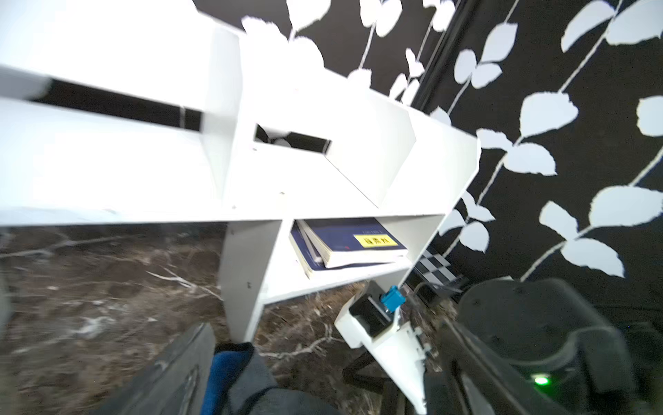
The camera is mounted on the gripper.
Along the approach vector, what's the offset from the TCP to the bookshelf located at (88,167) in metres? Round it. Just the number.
0.09

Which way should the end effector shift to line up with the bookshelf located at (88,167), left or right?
left

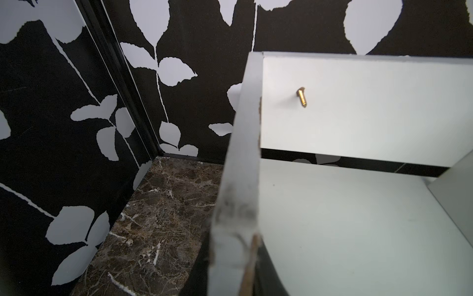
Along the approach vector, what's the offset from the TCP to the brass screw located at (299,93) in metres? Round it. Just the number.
0.06

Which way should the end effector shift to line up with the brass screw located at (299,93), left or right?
right

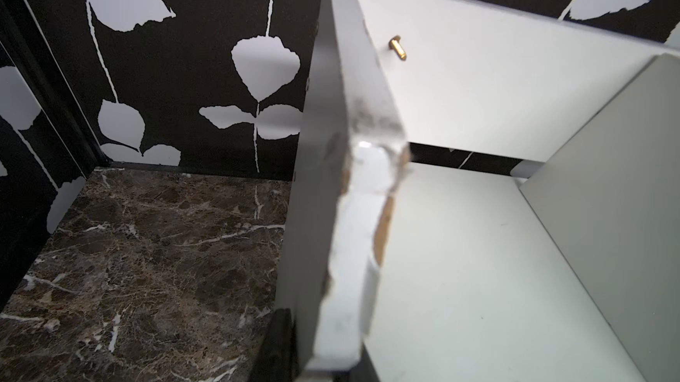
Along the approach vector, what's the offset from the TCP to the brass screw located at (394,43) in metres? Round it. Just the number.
0.09

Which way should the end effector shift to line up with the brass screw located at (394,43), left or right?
right

